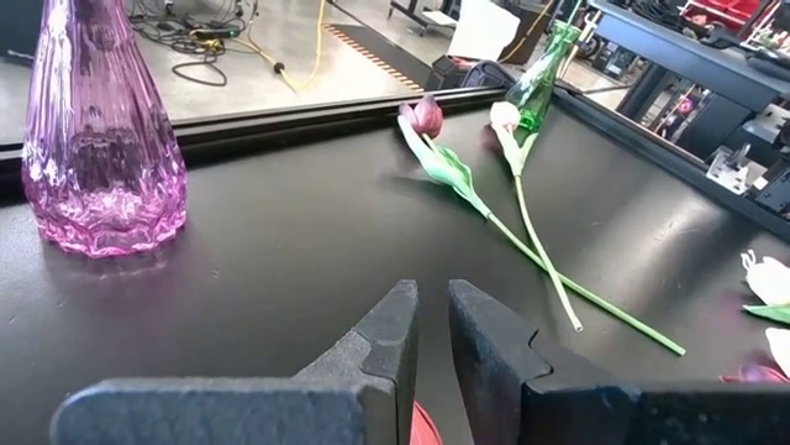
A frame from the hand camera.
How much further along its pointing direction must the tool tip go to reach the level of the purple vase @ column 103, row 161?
75 mm.
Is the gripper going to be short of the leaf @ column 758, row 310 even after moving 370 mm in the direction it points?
No.
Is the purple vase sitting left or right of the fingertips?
Left.
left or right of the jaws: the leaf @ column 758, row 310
Right.
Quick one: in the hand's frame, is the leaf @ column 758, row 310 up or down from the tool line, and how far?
138 mm down.
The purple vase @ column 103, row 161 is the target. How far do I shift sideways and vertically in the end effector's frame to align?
140 mm to the left, then 23 mm up.
